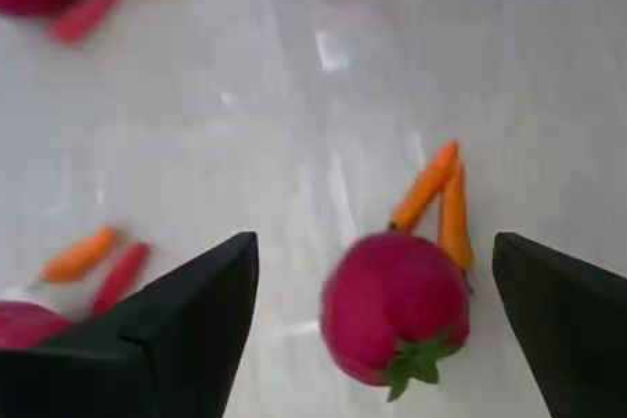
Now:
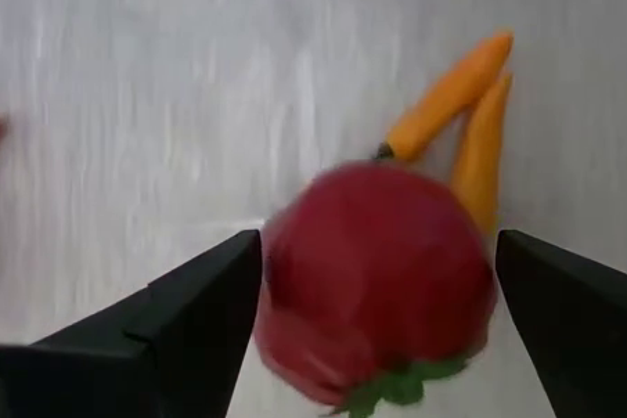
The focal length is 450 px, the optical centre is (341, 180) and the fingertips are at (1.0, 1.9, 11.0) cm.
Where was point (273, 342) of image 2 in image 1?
[333, 346]
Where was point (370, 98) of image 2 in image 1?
[377, 193]
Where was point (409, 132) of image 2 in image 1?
[405, 210]
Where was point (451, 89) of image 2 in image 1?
[427, 180]
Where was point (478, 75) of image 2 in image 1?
[442, 169]
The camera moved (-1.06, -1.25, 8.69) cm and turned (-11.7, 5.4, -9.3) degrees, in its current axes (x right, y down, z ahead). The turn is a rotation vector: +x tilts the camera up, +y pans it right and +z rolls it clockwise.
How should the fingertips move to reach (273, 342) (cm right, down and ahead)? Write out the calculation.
Same point in image 1: (333, 346)
Lens distortion: small
Corrected for the turn = (333, 346) rotated by (11.7, -5.4, 9.3) degrees = (273, 242)
Disparity in y = 242 - 342 = -100 px
Pixels from centre = 242 - 180 = 62 px
Depth = (focal length * move down - pixels from centre * move ahead) / disparity = (450 * (-1.25) - 62 * 8.69) / (-100) = (-562.5 - 538.78) / (-100) = -1101.28 / (-100) = 11.0 cm
Right of the camera = (x - centre x) * depth / focal length = (273 - 341) * 11.0 / 450 = -1.7 cm
Down from the camera = (y - centre y) * depth / focal length = (342 - 180) * 11.0 / 450 = 4.0 cm
Offset = (right, down, depth) - fingertips = (-1.7, 4.0, 11.0) - (1.0, 1.9, 11.0) = (-2.7, 2.1, 0.0) cm
Is that point where the fingertips would close? no
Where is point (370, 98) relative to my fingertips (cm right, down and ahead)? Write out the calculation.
Same point in image 1: (377, 193)
Lens distortion: small
Corrected for the turn = (377, 193) rotated by (11.7, -5.4, 9.3) degrees = (340, 103)
Disparity in x = 340 - 370 = -30 px
Pixels from centre = 340 - 341 = -1 px
Depth = (focal length * move right - pixels from centre * move ahead) / disparity = (450 * (-1.06) - (-1) * 8.69) / (-30) = (-477 - (-8.69)) / (-30) = -468.31 / (-30) = 15.6 cm
Right of the camera = (x - centre x) * depth / focal length = (370 - 341) * 15.6 / 450 = 1.0 cm
Down from the camera = (y - centre y) * depth / focal length = (98 - 180) * 15.6 / 450 = -2.8 cm
Offset = (right, down, depth) - fingertips = (1.0, -2.8, 15.6) - (1.0, 1.9, 11.0) = (0.0, -4.7, 4.6) cm
Is that point where the fingertips would close? no
